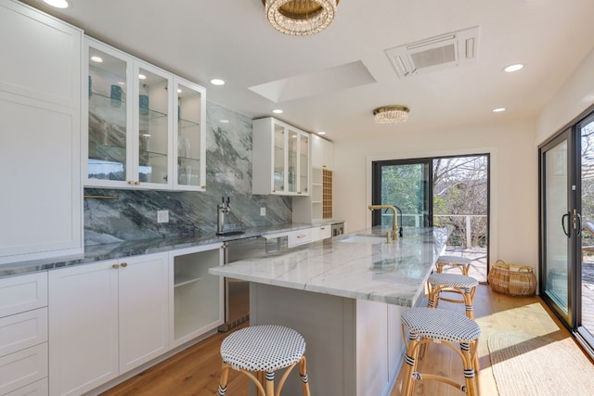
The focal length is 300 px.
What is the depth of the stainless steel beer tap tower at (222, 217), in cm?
309.8
